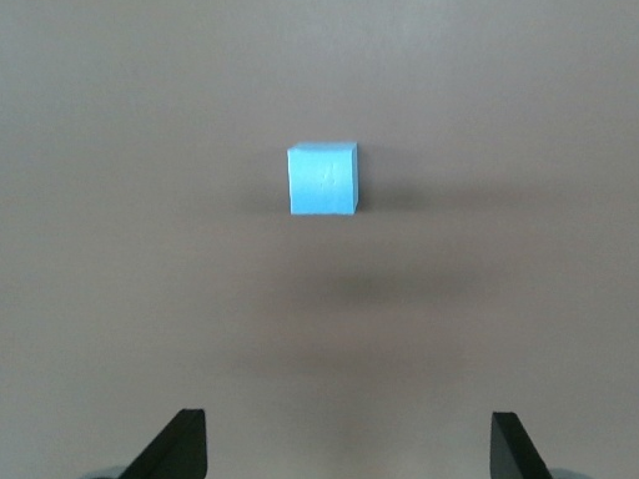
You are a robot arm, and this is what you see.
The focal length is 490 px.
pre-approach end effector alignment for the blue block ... left: 4.4 cm; up: 10.2 cm
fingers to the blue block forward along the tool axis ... 29.0 cm
